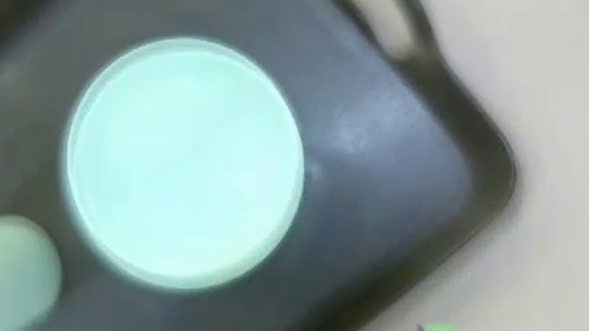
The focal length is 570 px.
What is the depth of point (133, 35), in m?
0.325
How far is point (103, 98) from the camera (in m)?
0.278
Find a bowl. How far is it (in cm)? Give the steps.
Location: (185, 163)
Endpoints: (62, 163), (303, 163)
Apparent span = 303 - 62 = 241 px
Physical span ≈ 11.8 cm
Depth = focal length · physical span / apparent span = 570 · 11.8 / 241 = 27.9 cm
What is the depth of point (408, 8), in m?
0.299
